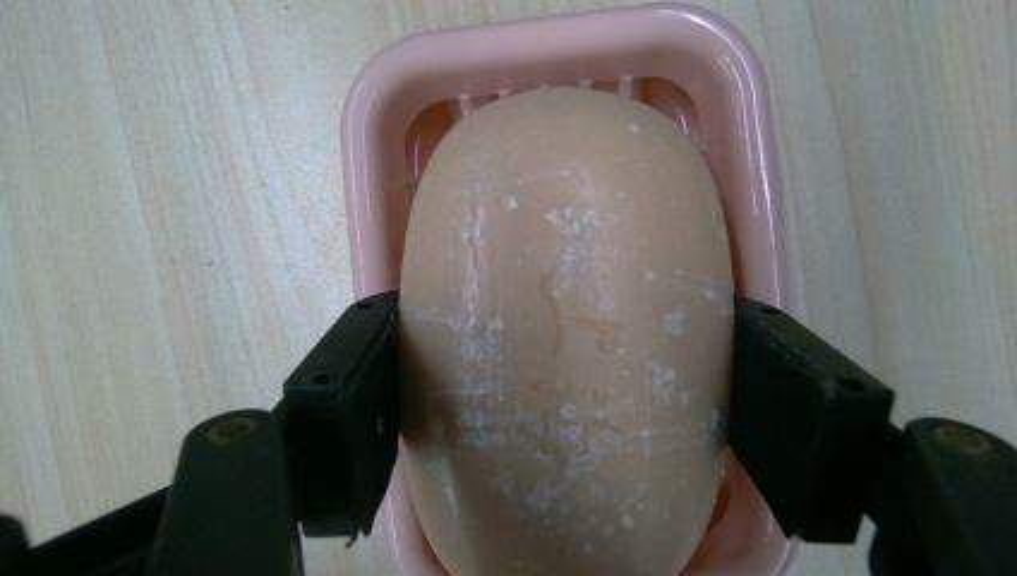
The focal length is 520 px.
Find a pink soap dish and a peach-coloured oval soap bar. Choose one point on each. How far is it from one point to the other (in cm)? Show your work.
Pink soap dish: pixel (658, 54), depth ~ 10.2 cm
Peach-coloured oval soap bar: pixel (567, 306), depth ~ 7.3 cm
Difference across the image ~ 5.3 cm
Depth difference = 10.2 - 7.3 = 2.9 cm
Straight-line distance = sqrt(difference across the image**2 + depth difference**2) = sqrt(5.3**2 + 2.9**2) = 6.0 cm
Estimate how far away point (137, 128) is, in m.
0.141
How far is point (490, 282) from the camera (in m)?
0.074
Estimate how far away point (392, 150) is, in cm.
10.6
